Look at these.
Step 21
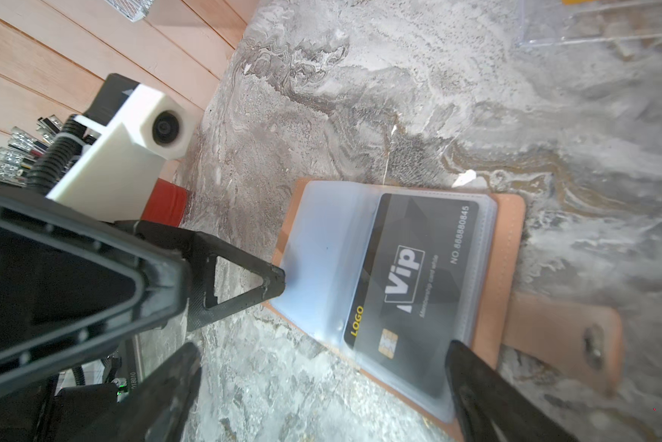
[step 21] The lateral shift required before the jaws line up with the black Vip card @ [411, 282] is 1.9in to the right.
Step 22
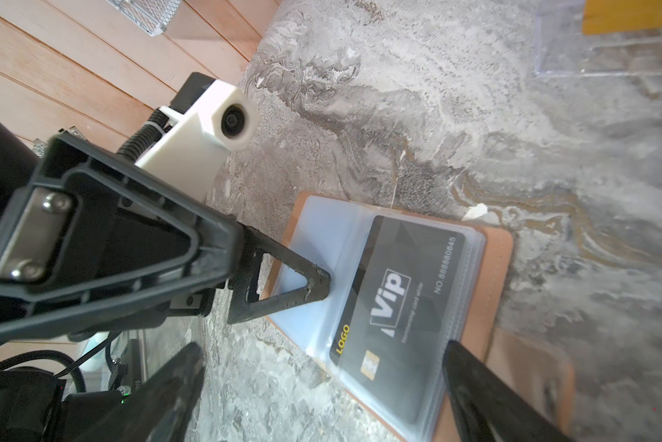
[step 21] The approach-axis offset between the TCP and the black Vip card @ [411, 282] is 1.6in.
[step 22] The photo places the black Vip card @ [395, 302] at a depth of 5.4in.
